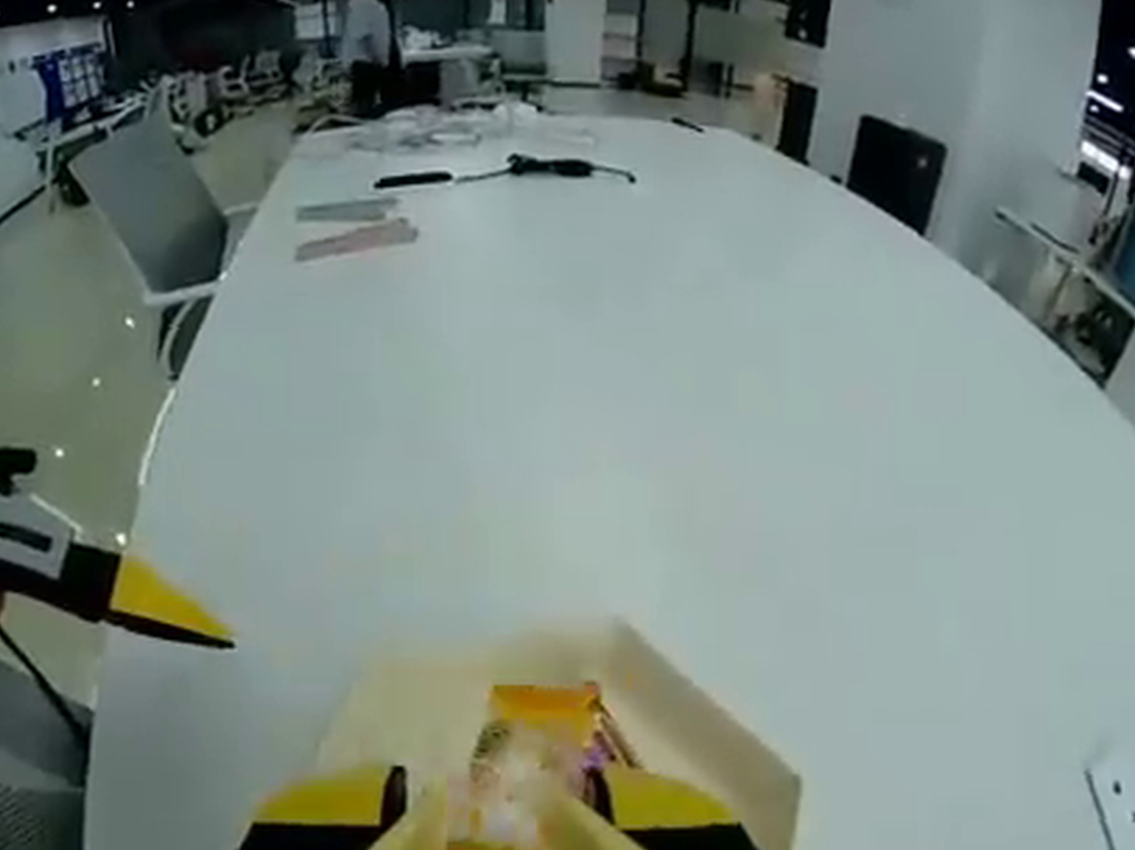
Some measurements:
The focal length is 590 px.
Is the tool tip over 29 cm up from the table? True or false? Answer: false
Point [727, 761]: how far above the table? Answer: 2.1 cm
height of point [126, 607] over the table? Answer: 11.2 cm
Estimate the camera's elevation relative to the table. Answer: 26.7 cm
